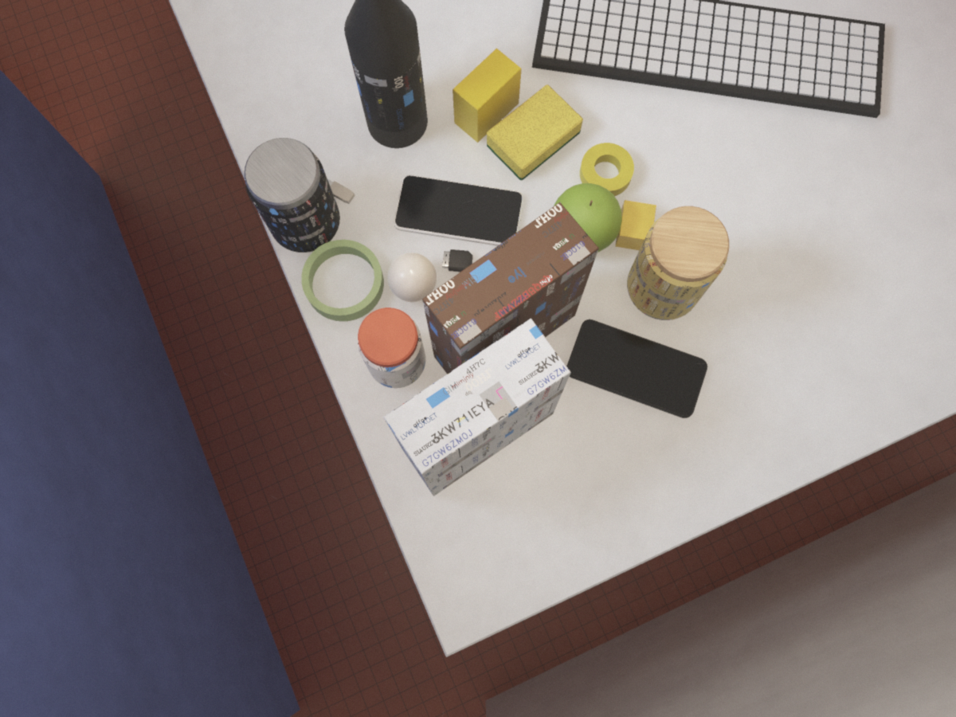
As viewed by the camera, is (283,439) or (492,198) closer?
(492,198)

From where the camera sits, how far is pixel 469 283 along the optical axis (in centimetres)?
79.7

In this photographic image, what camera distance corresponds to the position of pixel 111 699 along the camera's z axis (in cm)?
84.9

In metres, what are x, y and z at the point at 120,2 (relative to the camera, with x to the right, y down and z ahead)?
(-0.779, -0.775, 1.878)

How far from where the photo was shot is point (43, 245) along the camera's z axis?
123.8cm

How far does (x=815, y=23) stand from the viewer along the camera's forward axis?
42.89 inches

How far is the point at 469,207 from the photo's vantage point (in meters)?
1.036

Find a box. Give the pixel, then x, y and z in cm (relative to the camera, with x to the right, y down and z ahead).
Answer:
(479, 406), at (0.2, 4.3, 77.7)

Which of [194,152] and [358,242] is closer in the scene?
[358,242]

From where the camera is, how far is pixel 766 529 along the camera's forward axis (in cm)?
158.9

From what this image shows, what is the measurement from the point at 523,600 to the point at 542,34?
0.690 metres

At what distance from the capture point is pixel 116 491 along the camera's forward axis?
110.4cm

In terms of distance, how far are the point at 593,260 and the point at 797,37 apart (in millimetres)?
494

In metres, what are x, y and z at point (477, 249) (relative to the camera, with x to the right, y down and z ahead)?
(0.000, -0.130, 1.031)

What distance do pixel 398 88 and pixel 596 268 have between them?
0.306 meters

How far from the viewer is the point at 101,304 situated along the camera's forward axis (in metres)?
1.393

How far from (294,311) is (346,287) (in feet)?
2.325

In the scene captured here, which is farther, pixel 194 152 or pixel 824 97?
pixel 194 152
